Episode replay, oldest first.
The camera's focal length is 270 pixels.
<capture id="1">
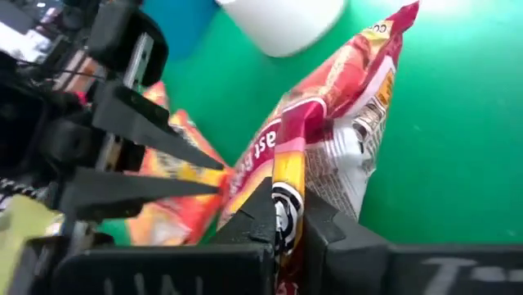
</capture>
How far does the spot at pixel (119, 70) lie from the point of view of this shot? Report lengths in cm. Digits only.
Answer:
18.1
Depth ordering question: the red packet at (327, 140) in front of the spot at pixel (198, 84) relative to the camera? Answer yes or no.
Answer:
yes
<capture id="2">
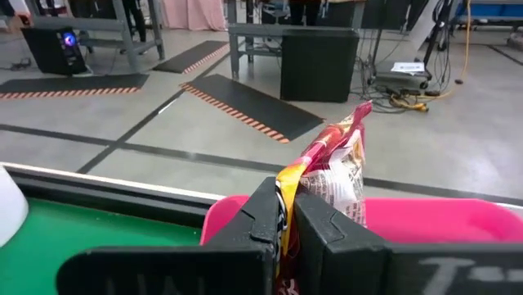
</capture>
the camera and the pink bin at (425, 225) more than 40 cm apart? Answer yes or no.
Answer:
no
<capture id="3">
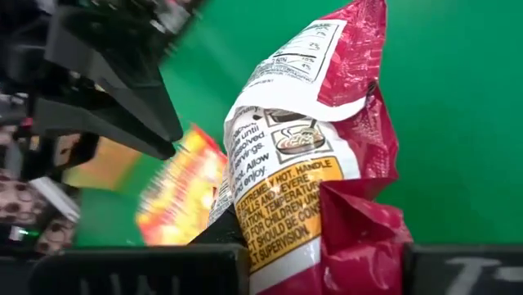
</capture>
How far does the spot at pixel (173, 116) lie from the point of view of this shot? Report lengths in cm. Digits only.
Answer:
15.1
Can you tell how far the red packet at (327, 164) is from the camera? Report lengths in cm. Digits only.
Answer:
6.8
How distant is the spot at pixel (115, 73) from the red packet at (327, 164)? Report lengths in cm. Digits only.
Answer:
12.3
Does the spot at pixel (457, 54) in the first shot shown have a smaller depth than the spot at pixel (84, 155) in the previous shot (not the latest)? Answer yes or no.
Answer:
yes
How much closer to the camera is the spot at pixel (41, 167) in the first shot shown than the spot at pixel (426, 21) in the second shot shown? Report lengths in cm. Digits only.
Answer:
269.4
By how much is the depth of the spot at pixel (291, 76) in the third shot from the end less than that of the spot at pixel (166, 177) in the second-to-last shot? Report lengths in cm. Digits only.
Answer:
131.2
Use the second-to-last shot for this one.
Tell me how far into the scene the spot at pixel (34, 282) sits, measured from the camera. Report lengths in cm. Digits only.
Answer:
19.4
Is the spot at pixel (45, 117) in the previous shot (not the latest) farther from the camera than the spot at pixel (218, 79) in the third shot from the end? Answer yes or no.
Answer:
yes
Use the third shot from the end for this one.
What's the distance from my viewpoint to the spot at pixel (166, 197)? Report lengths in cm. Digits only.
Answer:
15.4
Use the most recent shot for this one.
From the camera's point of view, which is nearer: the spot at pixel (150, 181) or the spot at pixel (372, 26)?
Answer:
spot at pixel (372, 26)
